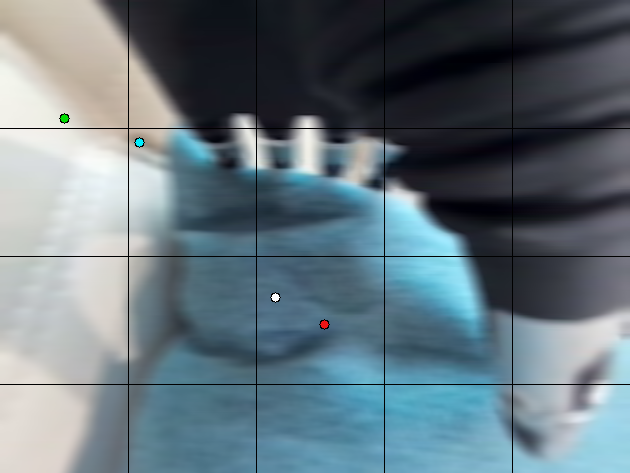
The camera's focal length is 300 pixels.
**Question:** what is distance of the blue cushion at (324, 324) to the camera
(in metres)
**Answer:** 0.113 metres or so.

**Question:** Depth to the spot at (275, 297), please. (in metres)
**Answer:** 0.116 metres, roughly.

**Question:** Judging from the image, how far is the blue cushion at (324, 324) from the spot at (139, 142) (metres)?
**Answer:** I'd say 0.112 metres.

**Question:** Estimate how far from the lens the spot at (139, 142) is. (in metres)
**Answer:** 0.131 metres from the camera.

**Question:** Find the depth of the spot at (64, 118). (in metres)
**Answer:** Close to 0.106 metres.

